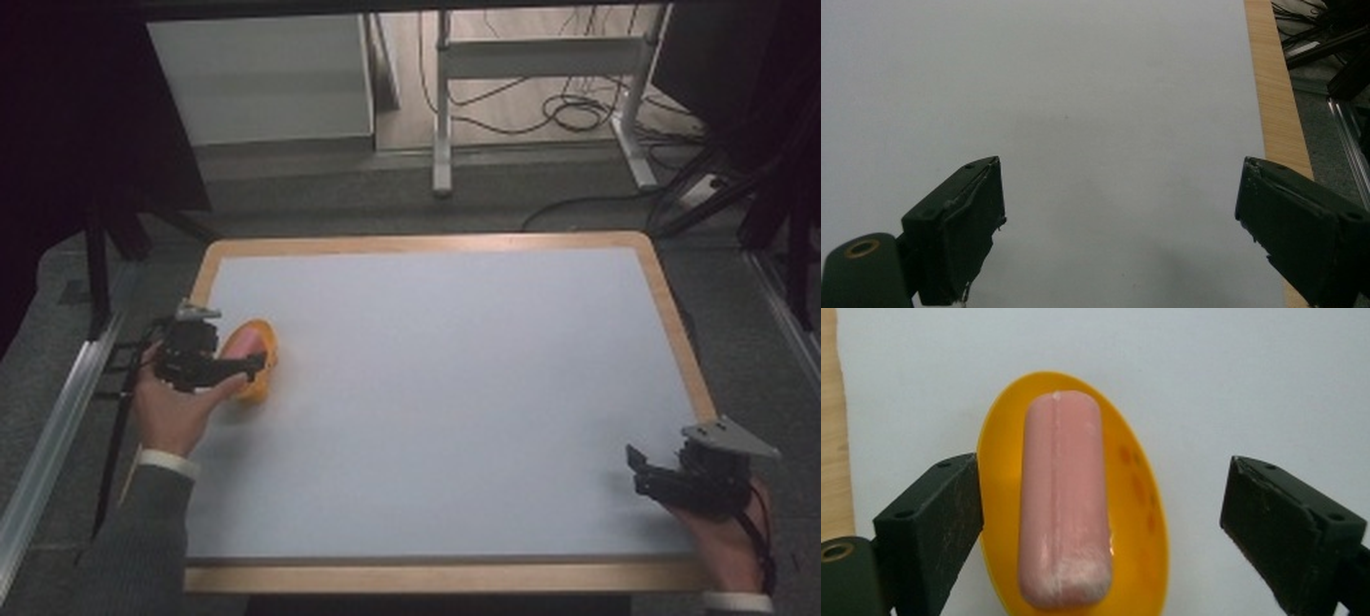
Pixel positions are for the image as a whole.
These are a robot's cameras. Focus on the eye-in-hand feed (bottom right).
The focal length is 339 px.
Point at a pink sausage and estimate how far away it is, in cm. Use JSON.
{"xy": [1062, 499], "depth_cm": 11.5}
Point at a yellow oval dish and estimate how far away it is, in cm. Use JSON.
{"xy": [1140, 554], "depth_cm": 13.9}
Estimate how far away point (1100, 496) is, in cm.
12.0
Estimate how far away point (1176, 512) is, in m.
0.190
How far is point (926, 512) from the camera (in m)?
0.074
